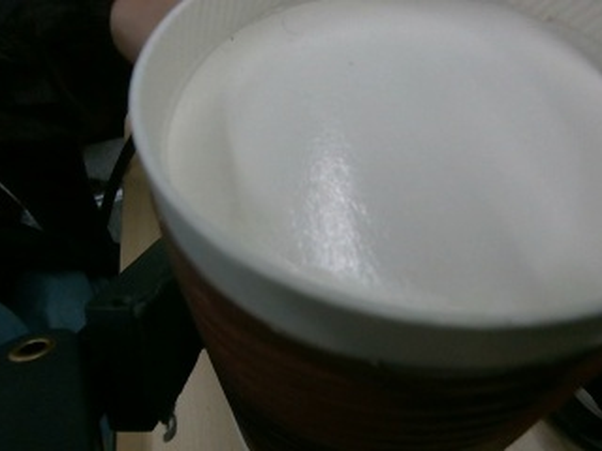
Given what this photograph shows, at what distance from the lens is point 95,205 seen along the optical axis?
43.8cm

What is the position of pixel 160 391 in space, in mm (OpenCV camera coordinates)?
(-24, 29, 73)

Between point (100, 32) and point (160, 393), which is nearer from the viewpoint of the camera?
point (160, 393)

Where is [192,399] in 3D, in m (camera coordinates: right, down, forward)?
(-0.072, 0.117, 0.282)

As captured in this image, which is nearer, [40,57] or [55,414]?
[55,414]

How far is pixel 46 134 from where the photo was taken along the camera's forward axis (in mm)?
334

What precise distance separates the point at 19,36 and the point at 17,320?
19.6cm

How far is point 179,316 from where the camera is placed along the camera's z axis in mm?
76

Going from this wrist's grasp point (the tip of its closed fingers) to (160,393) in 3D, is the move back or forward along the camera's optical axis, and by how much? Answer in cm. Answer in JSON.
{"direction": "back", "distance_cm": 3.8}

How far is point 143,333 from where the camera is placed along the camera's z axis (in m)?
0.067

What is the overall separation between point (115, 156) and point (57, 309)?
0.171 meters

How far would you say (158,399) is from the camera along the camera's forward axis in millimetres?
72

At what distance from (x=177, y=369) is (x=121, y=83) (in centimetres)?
29.2

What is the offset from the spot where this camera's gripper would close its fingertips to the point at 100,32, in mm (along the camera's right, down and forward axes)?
(-151, -134, 170)

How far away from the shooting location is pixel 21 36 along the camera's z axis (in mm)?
293

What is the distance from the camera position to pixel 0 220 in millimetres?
332

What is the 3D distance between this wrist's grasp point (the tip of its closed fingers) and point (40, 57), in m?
0.299

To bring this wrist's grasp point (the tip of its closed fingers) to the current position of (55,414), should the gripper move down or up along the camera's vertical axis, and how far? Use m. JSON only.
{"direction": "down", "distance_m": 0.017}

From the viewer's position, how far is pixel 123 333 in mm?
66

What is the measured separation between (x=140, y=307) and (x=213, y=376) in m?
0.244

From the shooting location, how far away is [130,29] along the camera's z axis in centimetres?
25.2

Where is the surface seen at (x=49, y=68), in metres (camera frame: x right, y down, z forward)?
(-0.176, -0.111, 0.303)
